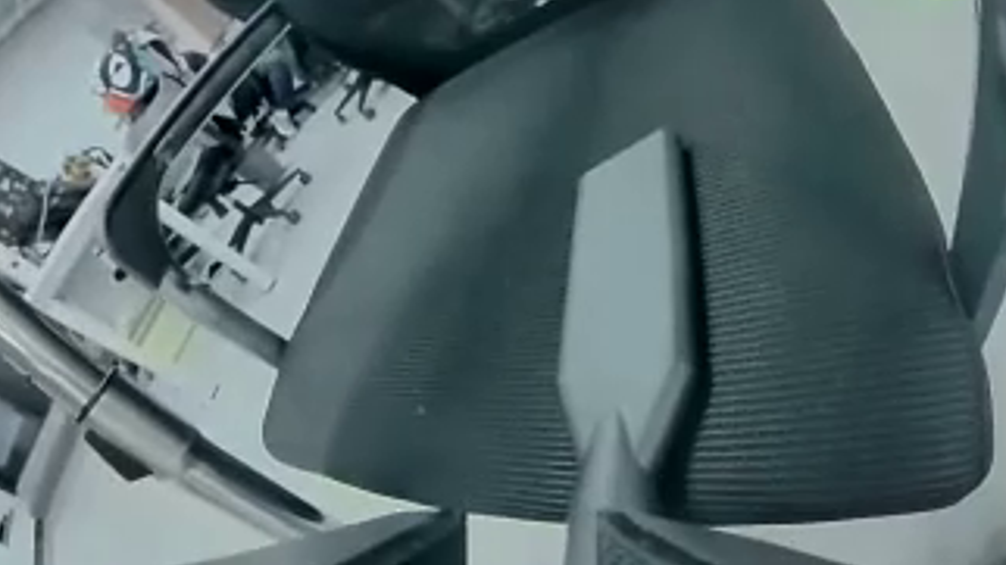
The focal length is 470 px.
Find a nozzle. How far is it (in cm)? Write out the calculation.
Pixel: (626, 298)
Edge pixels: (560, 389), (694, 391)
Span in the image = √((694 - 560)² + (391 - 389)²) = 134 px
Actual span ≈ 5.8 cm
Distance from the camera = focal length × actual span / span in the image = 470 × 5.8 / 134 = 20.3 cm
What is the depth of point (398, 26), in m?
0.47
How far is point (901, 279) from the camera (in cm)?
16.0
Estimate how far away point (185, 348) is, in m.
2.37
